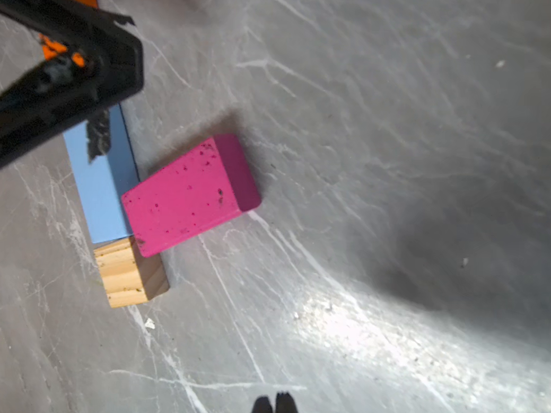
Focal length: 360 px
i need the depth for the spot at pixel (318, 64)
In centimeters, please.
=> 12.0 cm
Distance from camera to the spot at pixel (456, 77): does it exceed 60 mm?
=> Yes
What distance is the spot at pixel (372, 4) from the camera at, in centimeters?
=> 10.9 cm
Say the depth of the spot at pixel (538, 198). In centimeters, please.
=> 9.6 cm
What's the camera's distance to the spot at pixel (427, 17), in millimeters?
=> 102 mm
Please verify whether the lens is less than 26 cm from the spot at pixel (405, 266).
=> Yes
